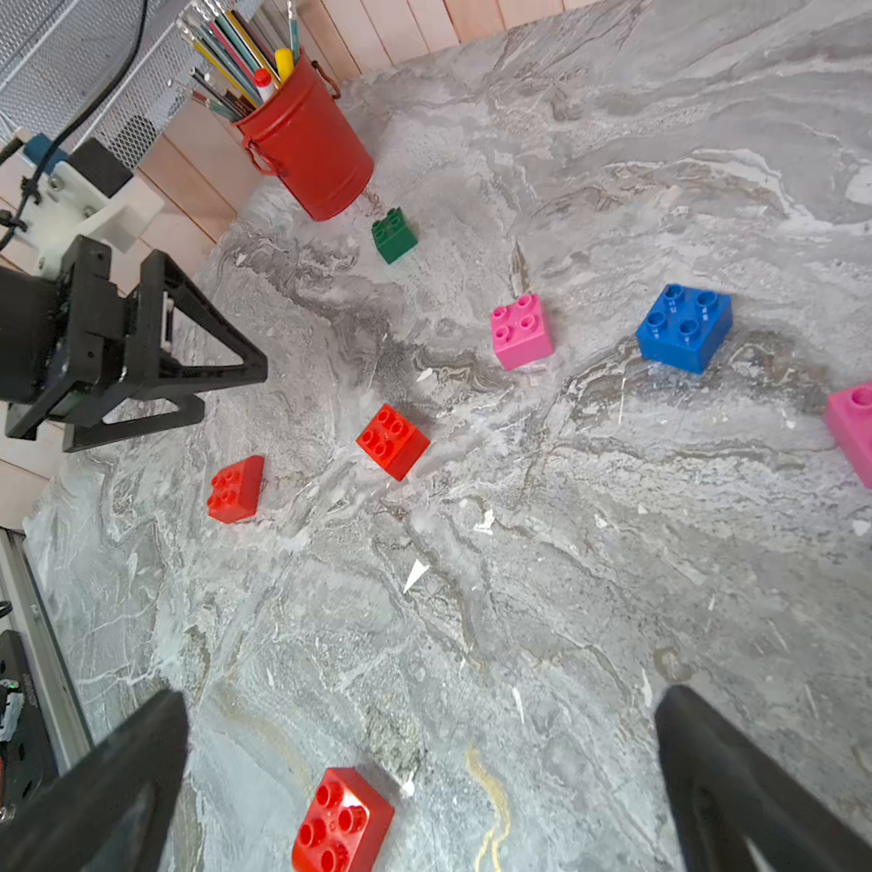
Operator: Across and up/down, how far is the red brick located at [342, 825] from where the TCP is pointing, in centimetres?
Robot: left 3.9 cm and down 15.8 cm
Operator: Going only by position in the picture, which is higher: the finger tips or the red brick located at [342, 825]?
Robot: the finger tips
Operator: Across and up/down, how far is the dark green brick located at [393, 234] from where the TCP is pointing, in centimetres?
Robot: left 3.2 cm and up 4.3 cm
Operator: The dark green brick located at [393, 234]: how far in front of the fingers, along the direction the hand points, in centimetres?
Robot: about 38.8 cm
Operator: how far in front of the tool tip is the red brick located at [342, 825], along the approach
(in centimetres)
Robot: about 6.3 cm
